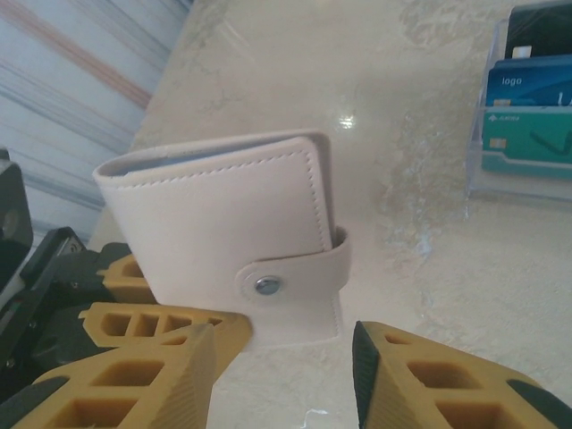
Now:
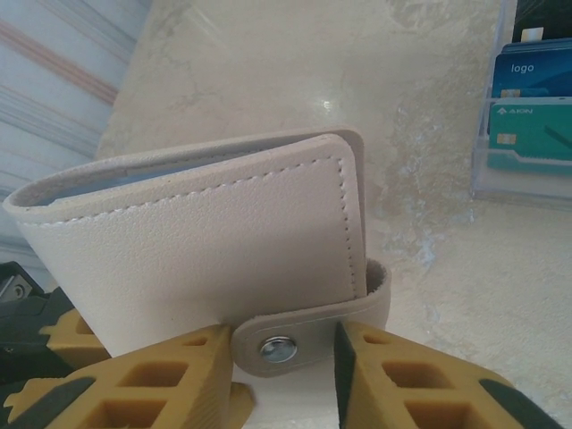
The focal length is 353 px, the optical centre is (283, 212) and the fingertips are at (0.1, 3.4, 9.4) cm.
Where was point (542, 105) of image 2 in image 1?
[526, 113]
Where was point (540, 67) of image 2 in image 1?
[527, 80]
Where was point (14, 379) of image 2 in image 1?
[82, 302]
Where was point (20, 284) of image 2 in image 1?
[73, 244]
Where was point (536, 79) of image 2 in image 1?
[524, 91]
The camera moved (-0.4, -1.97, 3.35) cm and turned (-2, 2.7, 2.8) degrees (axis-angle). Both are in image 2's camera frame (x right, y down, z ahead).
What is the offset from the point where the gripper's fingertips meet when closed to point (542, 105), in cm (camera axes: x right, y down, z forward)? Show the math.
Same point in image 1: (526, 113)
Lens distortion: small
With the camera's turn undone = (526, 113) rotated by (2, -2.7, -2.8) degrees = (499, 92)
Parallax in x = 499 - 542 = -43 px
Pixels from centre = 499 - 283 = 216 px
Depth = (focal length · move right - pixels from centre · move ahead) / parallax = (353 · (-0.4) - 216 · 3.35) / (-43) = (-141.2 - 723.6) / (-43) = -864.8 / (-43) = 20.1 cm
Right of the camera ≈ 14.9 cm
Down from the camera ≈ -6.1 cm
Offset = (right, down, depth) - fingertips = (14.9, -6.1, 20.1) - (0.1, 3.4, 9.4) = (14.8, -9.5, 10.7) cm
Between the fingers? no
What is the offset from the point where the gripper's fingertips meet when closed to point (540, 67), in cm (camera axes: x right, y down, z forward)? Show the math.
Same point in image 1: (527, 80)
Lens distortion: small
With the camera's turn undone = (527, 80) rotated by (2, -2.7, -2.8) degrees = (500, 59)
Parallax in x = 500 - 540 = -40 px
Pixels from centre = 500 - 283 = 217 px
Depth = (focal length · move right - pixels from centre · move ahead) / parallax = (353 · (-0.4) - 217 · 3.35) / (-40) = (-141.2 - 726.95) / (-40) = -868.15 / (-40) = 21.7 cm
Right of the camera = (x - centre x) · depth / focal length = (540 - 283) · 21.7 / 353 = 15.8 cm
Down from the camera = (y - centre y) · depth / focal length = (67 - 212) · 21.7 / 353 = -8.9 cm
Offset = (right, down, depth) - fingertips = (15.8, -8.9, 21.7) - (0.1, 3.4, 9.4) = (15.7, -12.3, 12.3) cm
Between the fingers? no
